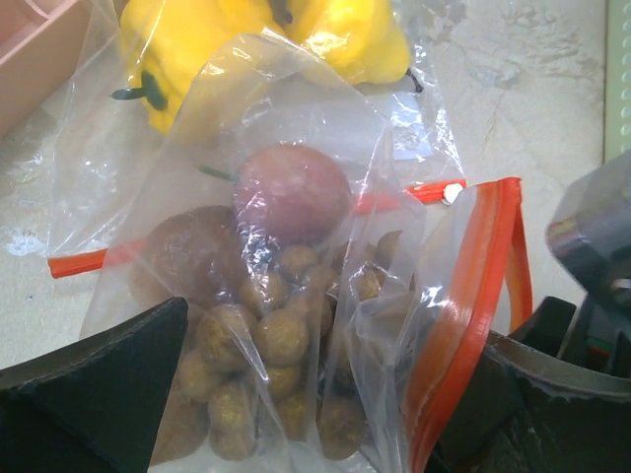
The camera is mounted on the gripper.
**Question:** How much lateral travel brings the tool tip in line with the bag near (108, 142) in cm?
**Answer:** 12cm to the left.

**Question:** Tell the distance of the fingers tips to the pepper near (356, 34). Give it in cm.
**Answer:** Approx. 16cm.

**Question:** How far must the jaws travel forward to reach the level of the bag near (108, 142) in cm?
**Answer:** Approx. 12cm.

